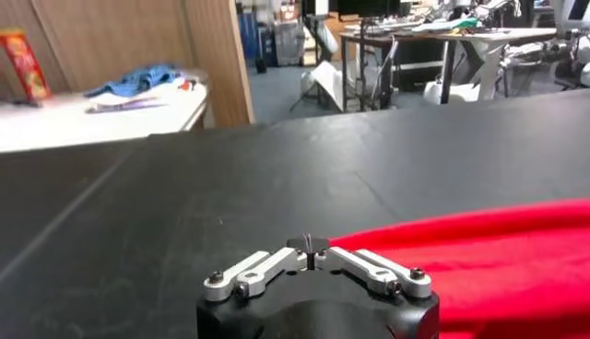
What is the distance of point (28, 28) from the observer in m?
1.056

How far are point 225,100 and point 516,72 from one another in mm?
3395

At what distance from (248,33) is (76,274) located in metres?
7.465

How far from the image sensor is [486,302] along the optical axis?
181 millimetres

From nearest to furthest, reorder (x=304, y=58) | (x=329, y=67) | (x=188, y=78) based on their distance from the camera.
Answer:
(x=188, y=78) → (x=329, y=67) → (x=304, y=58)

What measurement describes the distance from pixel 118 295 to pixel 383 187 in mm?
265

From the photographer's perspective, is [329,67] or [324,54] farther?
[324,54]

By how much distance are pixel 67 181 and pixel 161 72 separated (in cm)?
50.2

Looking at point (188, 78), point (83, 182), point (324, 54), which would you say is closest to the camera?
point (83, 182)

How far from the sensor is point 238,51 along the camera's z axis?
2.885ft

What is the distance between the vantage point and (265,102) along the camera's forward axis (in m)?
3.844

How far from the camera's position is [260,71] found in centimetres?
586.6

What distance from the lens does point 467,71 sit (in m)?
2.698

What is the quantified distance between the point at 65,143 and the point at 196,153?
0.319m

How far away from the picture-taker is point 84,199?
36.4 centimetres

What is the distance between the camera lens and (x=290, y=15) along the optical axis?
6151 millimetres

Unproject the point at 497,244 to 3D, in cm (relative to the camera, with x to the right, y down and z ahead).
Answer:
(15.5, 5.7, 23.1)

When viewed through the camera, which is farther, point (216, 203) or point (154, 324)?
point (216, 203)

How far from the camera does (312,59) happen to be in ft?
19.496

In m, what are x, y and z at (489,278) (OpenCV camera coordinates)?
(0.129, 0.072, 0.200)

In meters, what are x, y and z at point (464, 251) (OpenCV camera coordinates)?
(0.127, 0.062, 0.227)

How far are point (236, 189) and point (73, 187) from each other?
0.739ft

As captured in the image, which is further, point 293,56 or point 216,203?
point 293,56
